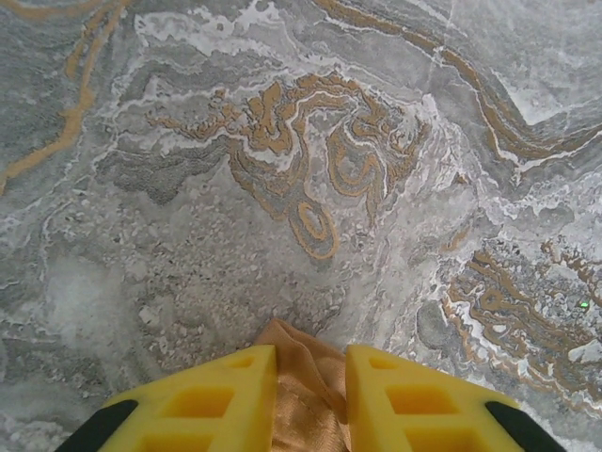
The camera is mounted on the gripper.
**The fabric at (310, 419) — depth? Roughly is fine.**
roughly 9 cm

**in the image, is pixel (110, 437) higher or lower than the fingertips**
lower

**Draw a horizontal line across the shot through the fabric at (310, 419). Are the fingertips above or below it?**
above

